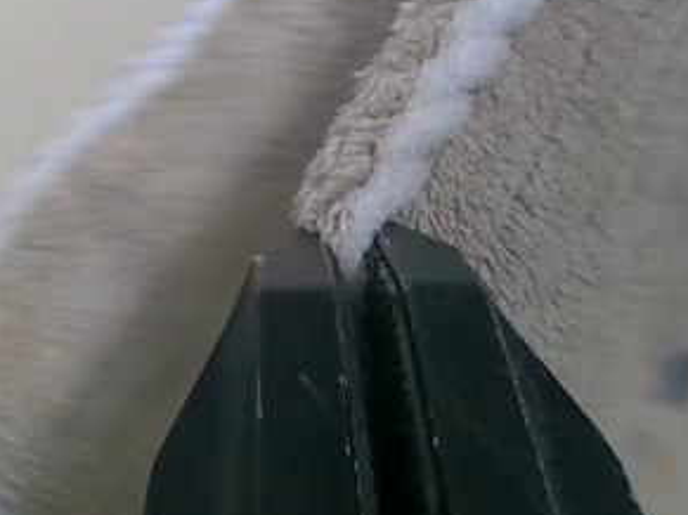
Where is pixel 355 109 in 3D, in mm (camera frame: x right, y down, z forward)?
(1, -15, 96)

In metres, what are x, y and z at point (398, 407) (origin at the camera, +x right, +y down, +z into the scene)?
(0.004, 0.011, 0.070)

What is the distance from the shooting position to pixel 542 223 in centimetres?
11.1

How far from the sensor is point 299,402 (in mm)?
67

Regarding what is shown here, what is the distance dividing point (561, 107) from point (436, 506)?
65 mm

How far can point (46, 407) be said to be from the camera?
126 millimetres

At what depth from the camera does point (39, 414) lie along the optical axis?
126 mm

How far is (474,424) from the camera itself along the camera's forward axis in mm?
66

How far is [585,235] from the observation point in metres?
0.114

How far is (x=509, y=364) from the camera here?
71 millimetres

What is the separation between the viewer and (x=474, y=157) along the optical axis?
109 millimetres

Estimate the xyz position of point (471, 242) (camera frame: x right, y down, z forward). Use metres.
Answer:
(0.014, -0.002, 0.107)

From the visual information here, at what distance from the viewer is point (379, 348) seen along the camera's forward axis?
7.7 centimetres
